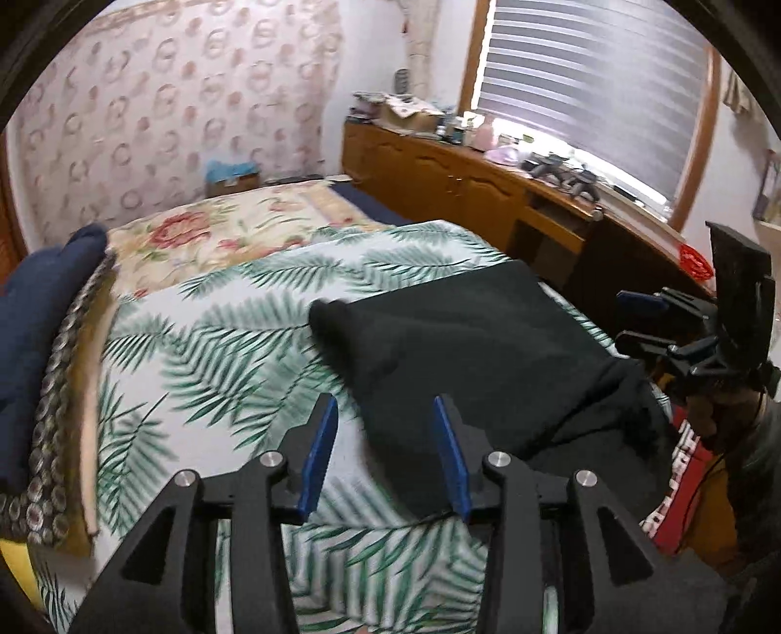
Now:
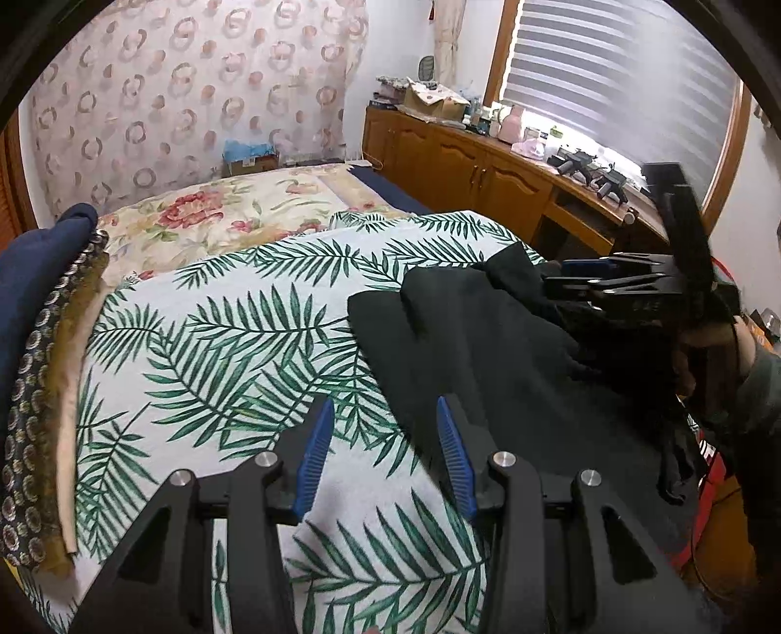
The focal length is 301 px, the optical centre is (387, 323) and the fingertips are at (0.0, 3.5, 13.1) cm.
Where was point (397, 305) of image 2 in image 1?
[382, 309]
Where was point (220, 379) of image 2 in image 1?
[229, 370]
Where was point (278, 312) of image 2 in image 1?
[274, 314]
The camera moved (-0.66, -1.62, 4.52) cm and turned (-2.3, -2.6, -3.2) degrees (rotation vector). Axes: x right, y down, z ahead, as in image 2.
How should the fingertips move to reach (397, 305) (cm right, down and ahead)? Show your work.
Match in image 1: (382, 309)
Lens distortion: small
Without the rotation = (382, 309) rotated by (2.3, 2.6, 3.2) degrees = (397, 297)
Shift in y = 297 − 305 = -8 px, too small to triangulate
Estimated depth ≈ 24.2 cm
Right of the camera = (x − centre x) × depth ÷ focal length = (397 − 387) × 24.2 ÷ 301 = 0.8 cm
Down from the camera = (y − centre y) × depth ÷ focal length = (305 − 323) × 24.2 ÷ 301 = -1.4 cm
Offset = (right, down, depth) − fingertips = (0.8, -1.4, 24.2) − (0.0, 3.5, 13.1) = (0.8, -4.9, 11.1) cm
Between the fingers? no
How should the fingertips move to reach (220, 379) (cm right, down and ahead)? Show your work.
Match in image 1: (229, 370)
Lens distortion: too large to triangulate
Estimated depth ≈ 18.3 cm
Right of the camera ≈ -11.6 cm
Down from the camera ≈ 3.9 cm
Offset = (right, down, depth) − fingertips = (-11.6, 3.9, 18.3) − (0.0, 3.5, 13.1) = (-11.6, 0.4, 5.2) cm
Between the fingers? no
